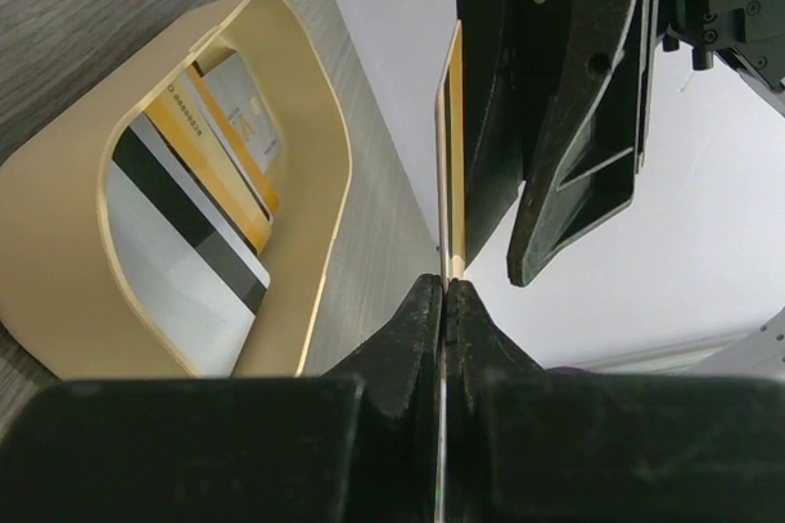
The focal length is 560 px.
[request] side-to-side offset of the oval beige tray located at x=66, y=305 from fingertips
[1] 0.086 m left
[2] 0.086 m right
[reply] 1
